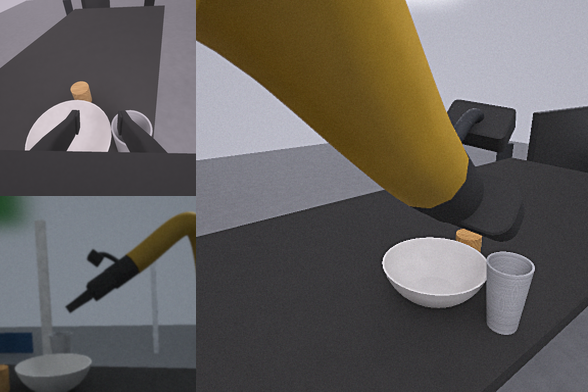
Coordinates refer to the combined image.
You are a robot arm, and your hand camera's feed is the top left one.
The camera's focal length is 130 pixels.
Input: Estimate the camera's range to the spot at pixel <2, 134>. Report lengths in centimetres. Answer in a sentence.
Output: The estimated depth of the spot at pixel <2, 134> from the camera is 35.5 cm.
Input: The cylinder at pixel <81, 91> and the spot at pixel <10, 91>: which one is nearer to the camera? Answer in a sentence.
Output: Looking at the cylinder at pixel <81, 91> and the spot at pixel <10, 91>, what sits nearer the lens is the cylinder at pixel <81, 91>.
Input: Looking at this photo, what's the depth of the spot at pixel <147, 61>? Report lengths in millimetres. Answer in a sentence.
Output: The range from the camera to the spot at pixel <147, 61> is 482 mm.
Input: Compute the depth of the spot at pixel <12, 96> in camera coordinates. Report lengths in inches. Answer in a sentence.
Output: The range from the camera to the spot at pixel <12, 96> is 17.9 in.
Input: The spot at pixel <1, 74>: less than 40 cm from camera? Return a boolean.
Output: false
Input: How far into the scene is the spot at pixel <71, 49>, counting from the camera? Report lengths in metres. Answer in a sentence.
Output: The estimated depth of the spot at pixel <71, 49> from the camera is 0.617 m.
